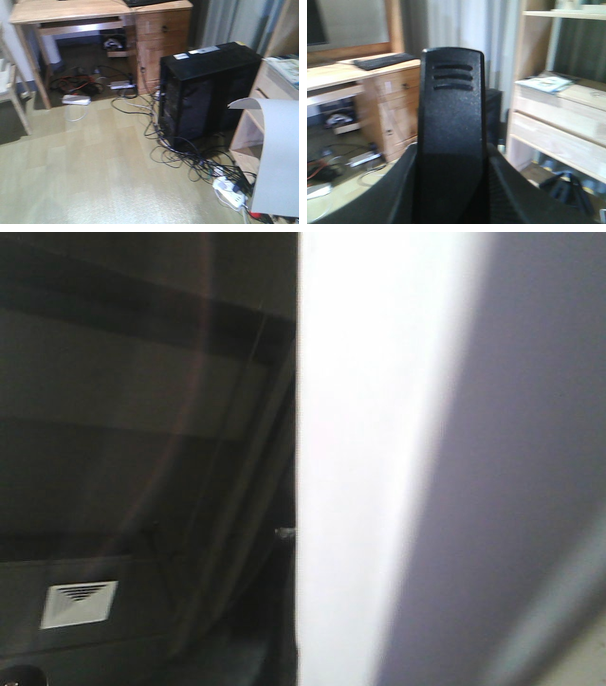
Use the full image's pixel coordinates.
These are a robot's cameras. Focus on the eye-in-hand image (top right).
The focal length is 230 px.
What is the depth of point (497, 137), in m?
1.627
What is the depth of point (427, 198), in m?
0.099
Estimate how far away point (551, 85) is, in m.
1.095
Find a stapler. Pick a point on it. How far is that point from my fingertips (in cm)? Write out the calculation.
Where the fingertips would meet: pixel (451, 159), depth: about 12.0 cm
Stapler: pixel (452, 130), depth: about 10.9 cm
Ahead = object depth - fingertip depth = 10.9 - 12.0 = -1.1 cm
Right of the fingertips: about 0.0 cm
Down from the fingertips: about -1.6 cm
Distance = sqrt(ahead^2 + right^2 + down^2) = sqrt((-1.1)^2 + 0.0^2 + (-1.6)^2) = 1.9 cm
